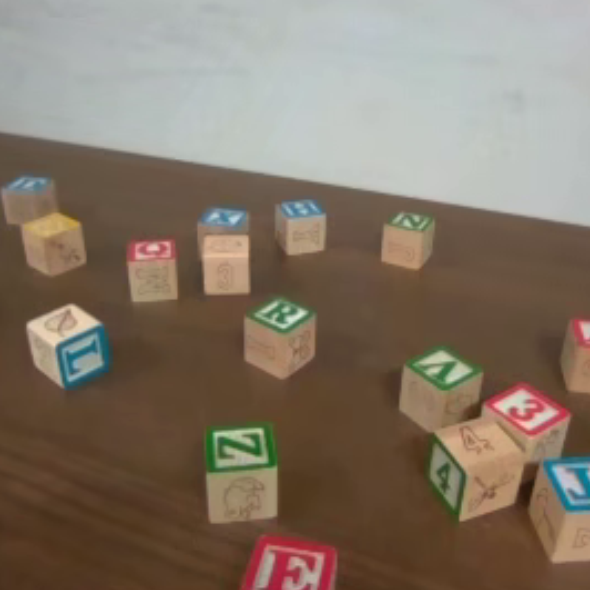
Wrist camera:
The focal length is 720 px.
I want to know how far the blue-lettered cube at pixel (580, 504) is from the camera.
approximately 29.0cm
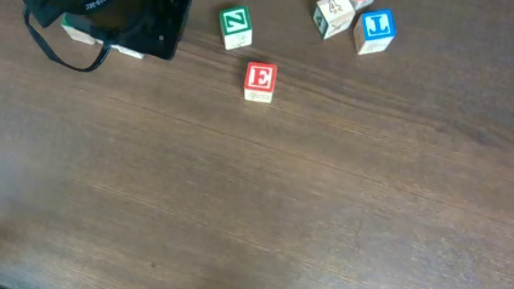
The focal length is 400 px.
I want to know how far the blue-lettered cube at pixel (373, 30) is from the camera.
approximately 40.5cm
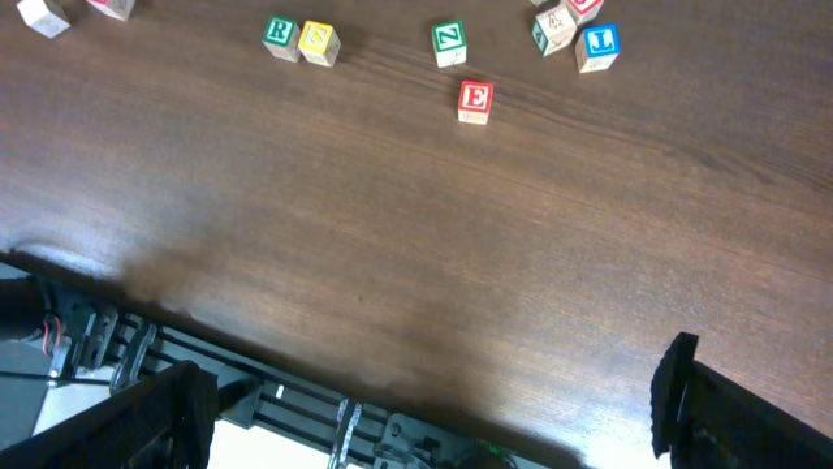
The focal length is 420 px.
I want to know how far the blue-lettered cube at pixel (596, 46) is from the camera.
approximately 40.6cm
